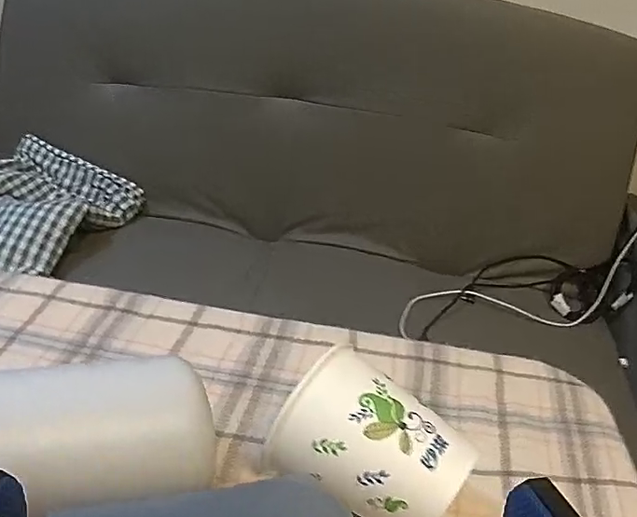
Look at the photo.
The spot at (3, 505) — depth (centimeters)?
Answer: 8.6
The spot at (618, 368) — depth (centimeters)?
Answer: 75.8
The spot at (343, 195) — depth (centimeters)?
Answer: 92.8
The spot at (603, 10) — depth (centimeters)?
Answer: 84.5
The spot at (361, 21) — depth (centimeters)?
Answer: 84.3
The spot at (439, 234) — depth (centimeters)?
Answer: 92.2
